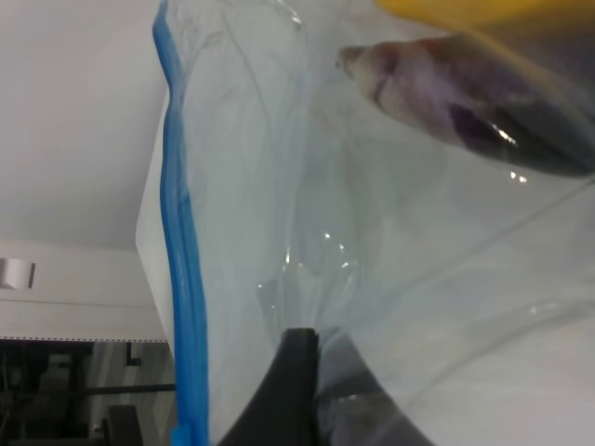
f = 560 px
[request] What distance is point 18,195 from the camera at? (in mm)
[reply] About 799 mm.
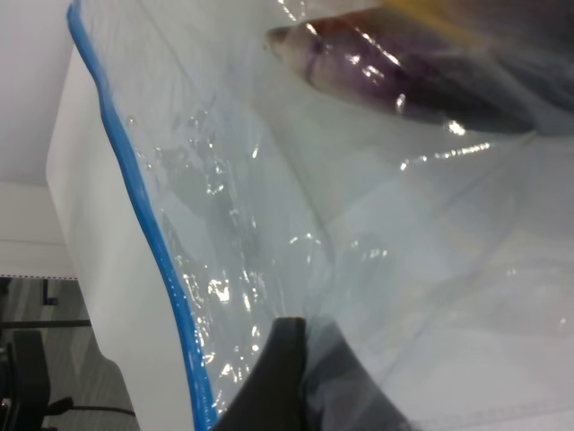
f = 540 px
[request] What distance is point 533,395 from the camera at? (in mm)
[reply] About 167 mm.
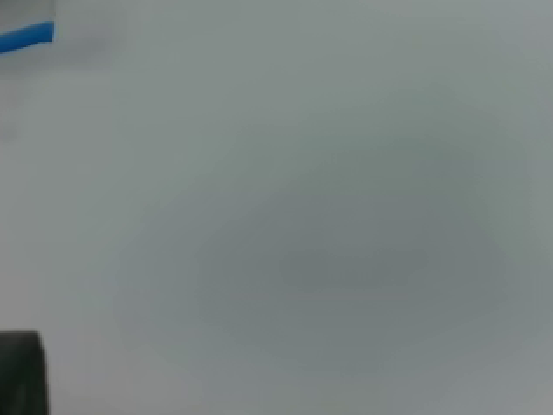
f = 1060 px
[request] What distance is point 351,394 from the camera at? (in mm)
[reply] About 394 mm.
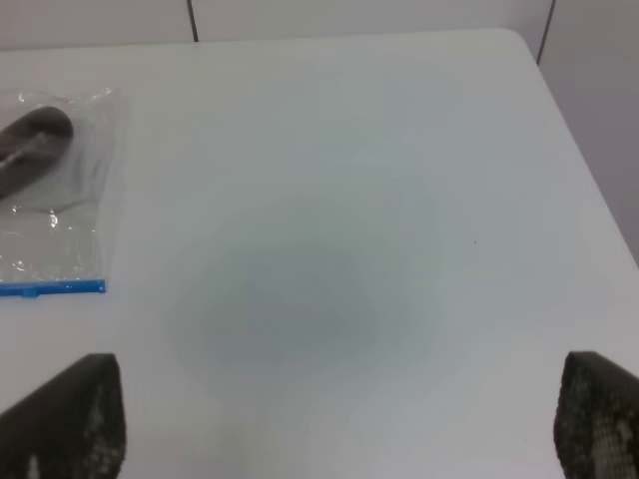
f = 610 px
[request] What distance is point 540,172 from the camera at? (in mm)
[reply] About 535 mm.
